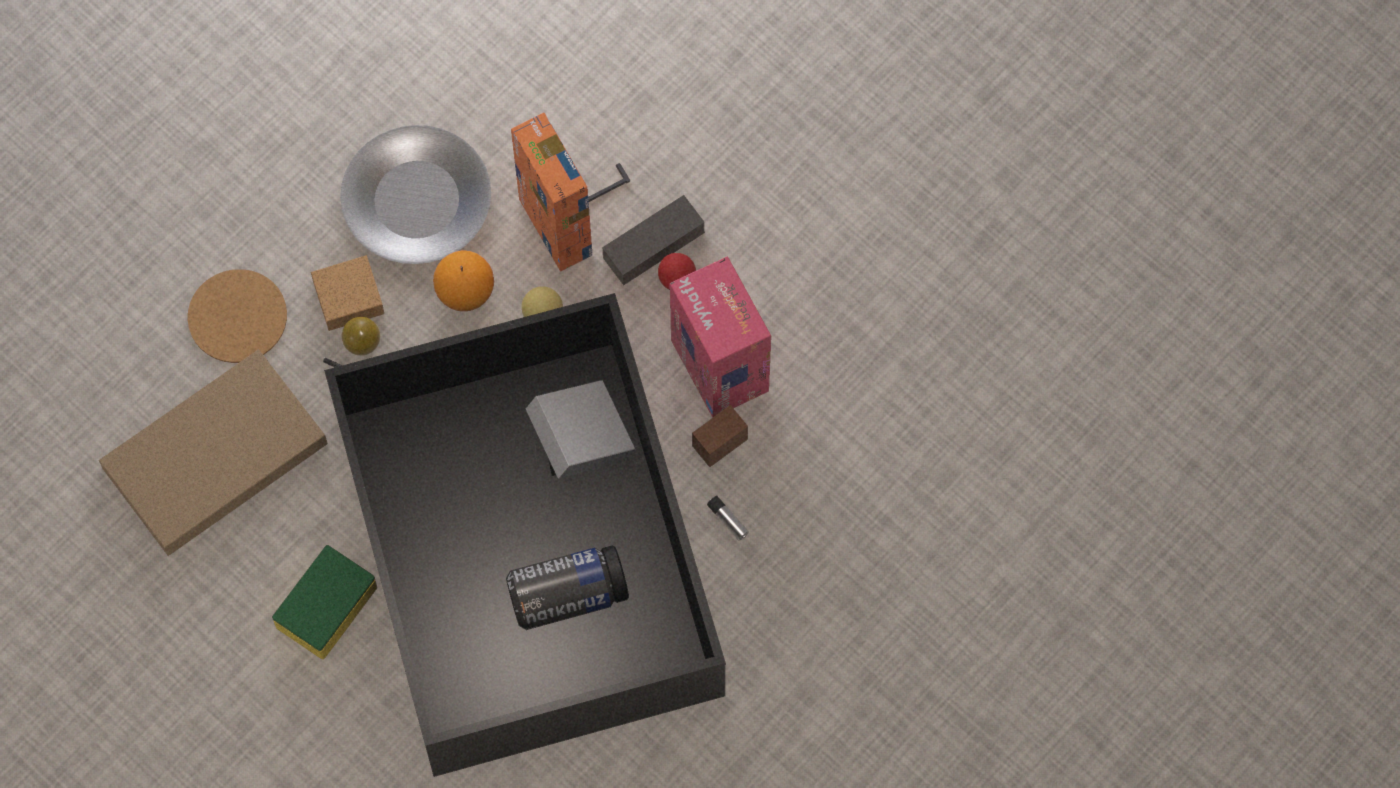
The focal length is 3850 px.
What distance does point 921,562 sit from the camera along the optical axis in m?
3.878

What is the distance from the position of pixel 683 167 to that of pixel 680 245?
0.092m

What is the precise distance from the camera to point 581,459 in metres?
3.841

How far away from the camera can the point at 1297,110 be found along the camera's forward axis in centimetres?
404.9

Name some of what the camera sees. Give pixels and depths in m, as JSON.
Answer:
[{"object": "ball", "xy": [674, 268], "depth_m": 3.946}, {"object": "plate", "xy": [415, 194], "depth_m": 4.013}]

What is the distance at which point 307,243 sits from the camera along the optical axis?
3999 mm

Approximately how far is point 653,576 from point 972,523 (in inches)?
12.89

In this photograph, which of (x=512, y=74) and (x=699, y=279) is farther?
(x=512, y=74)

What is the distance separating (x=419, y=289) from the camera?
13.061 ft

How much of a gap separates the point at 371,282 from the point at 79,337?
12.09 inches

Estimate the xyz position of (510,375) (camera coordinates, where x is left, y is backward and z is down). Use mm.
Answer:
(194, -3945, -19)

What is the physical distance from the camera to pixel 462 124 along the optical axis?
404.5 centimetres

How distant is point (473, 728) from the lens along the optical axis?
3.696 m

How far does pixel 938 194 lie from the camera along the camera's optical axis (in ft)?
13.178

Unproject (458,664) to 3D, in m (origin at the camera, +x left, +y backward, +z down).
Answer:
(0.241, -3.839, 0.270)

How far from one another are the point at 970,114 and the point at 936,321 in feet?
0.778
